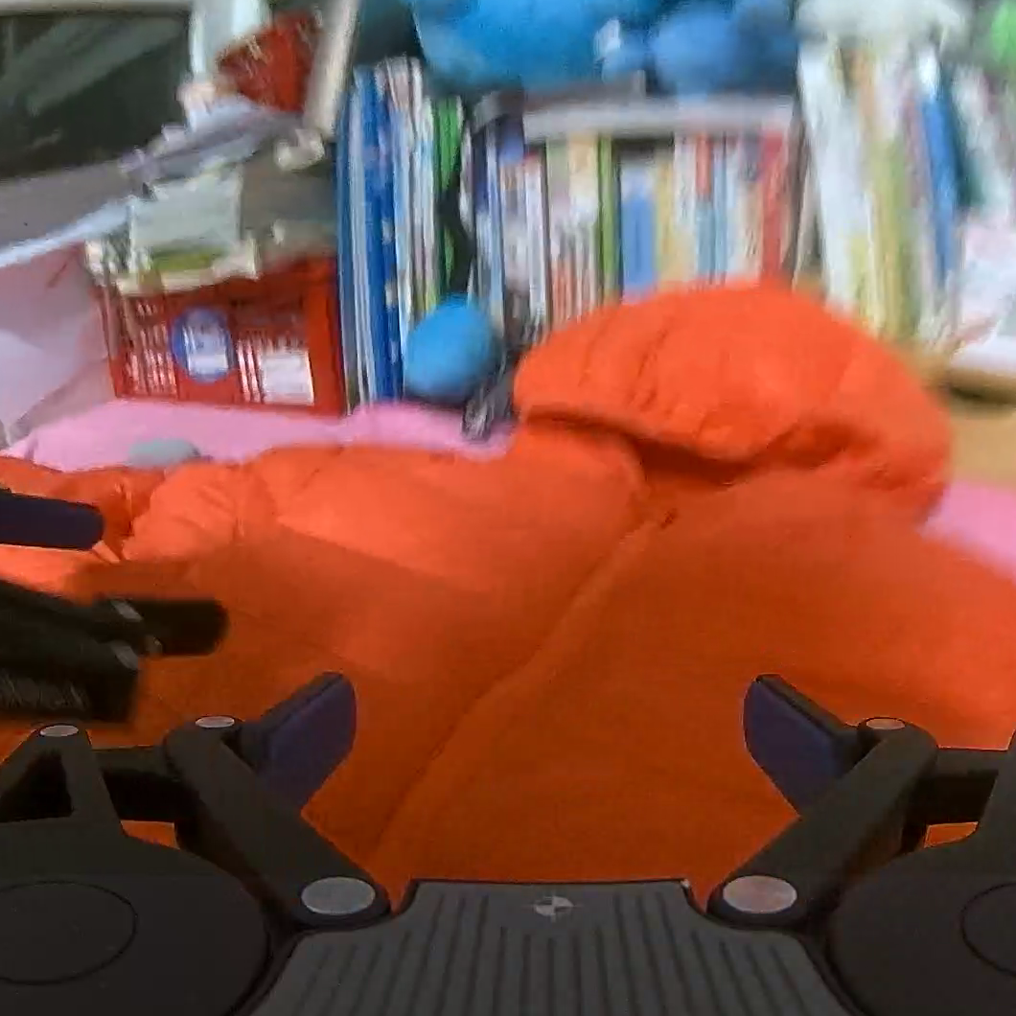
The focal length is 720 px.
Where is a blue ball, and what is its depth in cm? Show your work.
Location: (453, 350)
Edge pixels: (409, 394), (488, 318)
Apparent span = sqrt((488 - 409)**2 + (394 - 318)**2) = 110 px
Actual span ~ 8.1 cm
Depth = focal length * actual span / apparent span = 720 * 8.1 / 110 = 53.0 cm
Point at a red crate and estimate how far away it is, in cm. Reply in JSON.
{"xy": [236, 341], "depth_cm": 61.1}
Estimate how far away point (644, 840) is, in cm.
18.1
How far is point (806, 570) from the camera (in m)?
0.26
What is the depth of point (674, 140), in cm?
45.0
